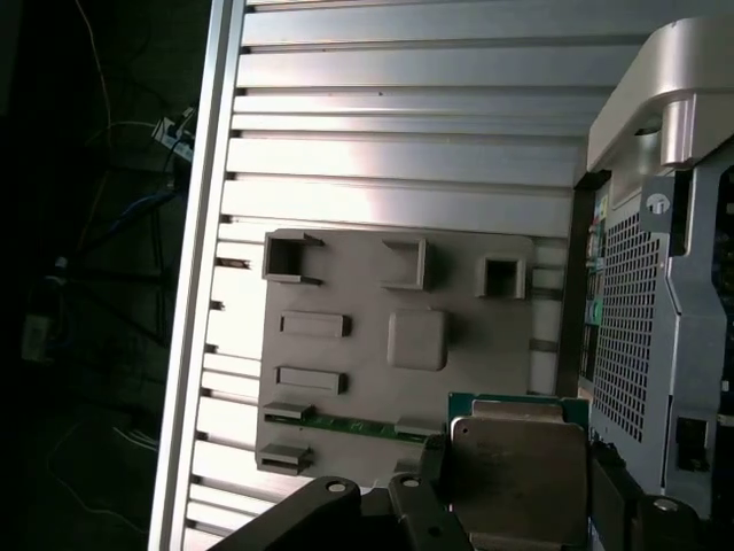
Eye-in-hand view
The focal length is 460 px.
Give the depth of the cpu at (516,458) relative to the camera.
A. 63 millimeters
B. 119 millimeters
Answer: B
I want to know how far the fixture plate at (345,380) is from the camera.
A. 329 millimeters
B. 68 millimeters
C. 31 millimeters
D. 150 millimeters
Answer: A
Length of the straight line joining the ribbed metal table at (401,150) and the cpu at (516,458)?
A. 83 millimeters
B. 121 millimeters
C. 177 millimeters
D. 259 millimeters
Answer: D
Checking: how far is the fixture plate at (345,380) from the point at (668,115)?
A. 117 millimeters
B. 243 millimeters
Answer: B
Less than 80 millimeters from the camera: is that where the point at (668,115) is?
A. No
B. Yes
Answer: A
What distance is the ribbed metal table at (401,150) from the camera at?
A. 640 millimeters
B. 1226 millimeters
C. 334 millimeters
D. 174 millimeters
Answer: C
